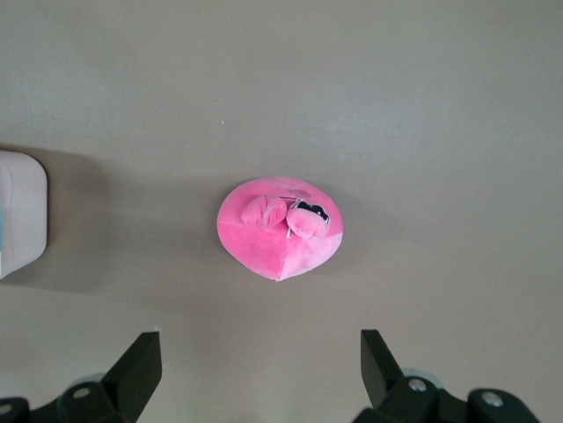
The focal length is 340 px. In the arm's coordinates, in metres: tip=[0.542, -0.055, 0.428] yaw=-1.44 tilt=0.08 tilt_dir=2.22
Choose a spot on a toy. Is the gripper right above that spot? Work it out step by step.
Toy: pixel (280, 231)
Going straight down, the gripper lands at: (287, 226)
Offset right in the image ~ -0.009 m
Offset up in the image ~ -0.006 m
Image right, in the arm's axes = (cos(yaw), sin(yaw)) = (cos(-1.44), sin(-1.44)) = (0.130, -0.991)
Image up, in the arm's axes = (-sin(yaw), cos(yaw)) = (0.991, 0.130)
Move = offset right * image right + offset up * image up = -0.009 * (0.130, -0.991) + (-0.006) * (0.991, 0.130) = (-0.007, 0.008) m
New position = tip + move = (0.542, -0.055) + (-0.007, 0.008) = (0.535, -0.047) m
Length of the move = sqrt((-0.007)**2 + 0.008**2) = 0.011 m
Lined up (within 0.02 m)? 0.011 < 0.02, so yes
